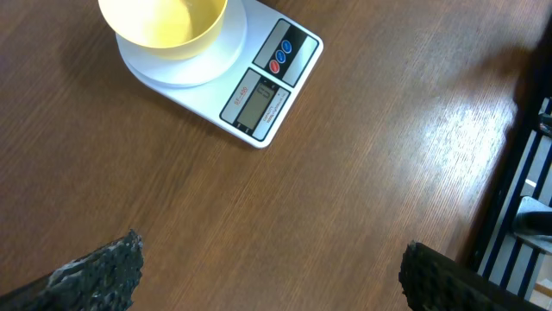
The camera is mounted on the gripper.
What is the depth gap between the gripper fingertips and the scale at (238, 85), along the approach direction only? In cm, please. 24.3 cm
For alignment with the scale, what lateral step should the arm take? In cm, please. Left: 4.2 cm
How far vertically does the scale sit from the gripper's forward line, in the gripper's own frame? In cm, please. Up: 0.6 cm
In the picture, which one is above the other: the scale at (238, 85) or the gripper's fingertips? The scale at (238, 85)
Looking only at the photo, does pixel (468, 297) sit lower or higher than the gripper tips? Lower
